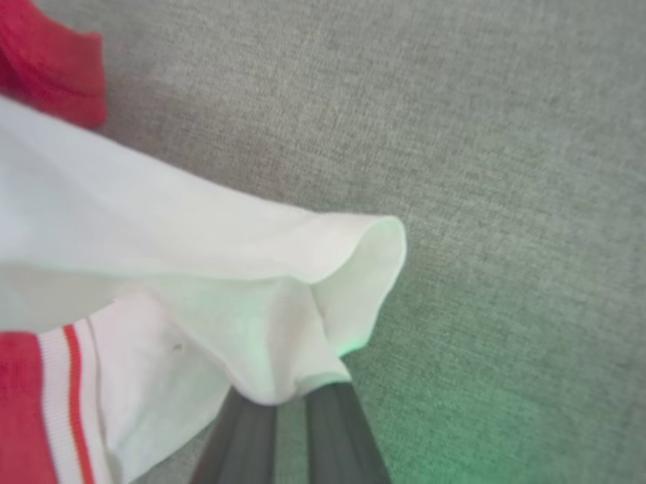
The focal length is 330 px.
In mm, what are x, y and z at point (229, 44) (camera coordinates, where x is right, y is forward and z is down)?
(-30, 102, -63)

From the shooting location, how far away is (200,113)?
99mm

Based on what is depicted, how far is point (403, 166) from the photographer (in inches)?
3.80

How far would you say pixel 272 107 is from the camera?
0.099 m

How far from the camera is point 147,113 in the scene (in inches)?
3.94

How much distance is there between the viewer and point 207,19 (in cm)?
10.4

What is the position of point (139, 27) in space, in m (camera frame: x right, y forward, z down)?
(-0.061, 0.104, -0.073)

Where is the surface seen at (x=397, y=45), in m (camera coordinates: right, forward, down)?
(0.022, 0.102, -0.059)

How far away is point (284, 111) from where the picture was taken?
0.325 feet

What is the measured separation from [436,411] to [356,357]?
0.024 metres

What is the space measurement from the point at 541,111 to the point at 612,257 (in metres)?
0.044

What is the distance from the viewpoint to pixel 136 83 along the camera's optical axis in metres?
0.101

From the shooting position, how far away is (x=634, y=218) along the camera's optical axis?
0.312ft

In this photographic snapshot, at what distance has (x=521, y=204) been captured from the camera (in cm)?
9.5

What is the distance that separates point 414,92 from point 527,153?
0.035m

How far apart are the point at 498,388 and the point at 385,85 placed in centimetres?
8.9

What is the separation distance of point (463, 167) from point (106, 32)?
12.4cm

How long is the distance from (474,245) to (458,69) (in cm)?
5.2
